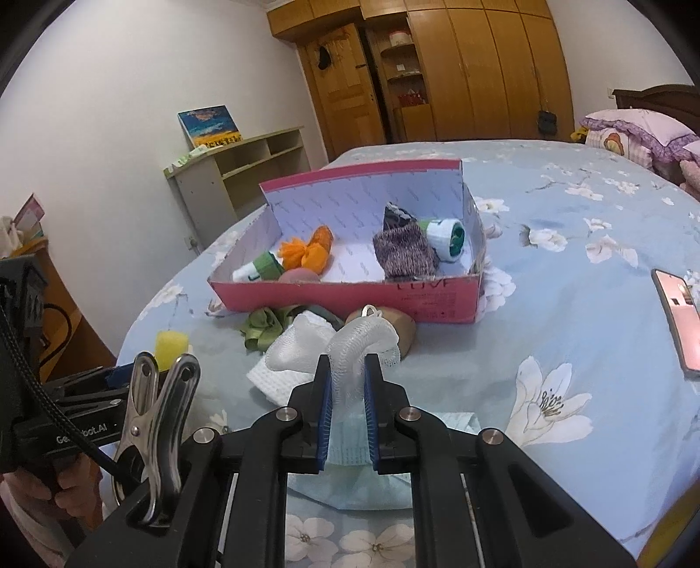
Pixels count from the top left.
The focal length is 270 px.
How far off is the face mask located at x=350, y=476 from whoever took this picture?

12.8cm

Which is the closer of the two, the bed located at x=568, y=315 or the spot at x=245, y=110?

the bed located at x=568, y=315

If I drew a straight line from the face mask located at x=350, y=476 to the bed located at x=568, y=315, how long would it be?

20.9cm

